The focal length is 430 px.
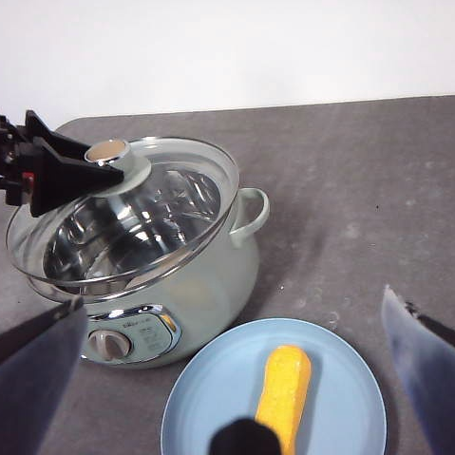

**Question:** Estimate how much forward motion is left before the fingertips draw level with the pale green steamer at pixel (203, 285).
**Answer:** 24.8 centimetres

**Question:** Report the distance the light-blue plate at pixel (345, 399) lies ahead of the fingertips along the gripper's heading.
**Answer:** 19.3 centimetres

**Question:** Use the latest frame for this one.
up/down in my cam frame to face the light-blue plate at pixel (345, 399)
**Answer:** down

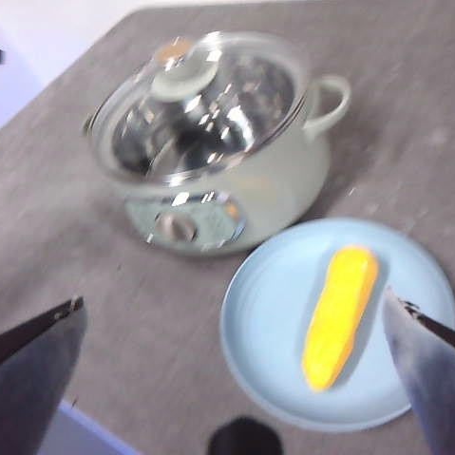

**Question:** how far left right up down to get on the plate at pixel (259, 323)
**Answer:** 2.1 centimetres right, 16.4 centimetres down

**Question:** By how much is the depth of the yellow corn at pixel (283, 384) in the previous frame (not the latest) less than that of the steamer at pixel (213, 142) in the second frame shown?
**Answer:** 16.0 centimetres

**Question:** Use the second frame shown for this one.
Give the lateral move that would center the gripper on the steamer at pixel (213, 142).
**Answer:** 3.1 centimetres left

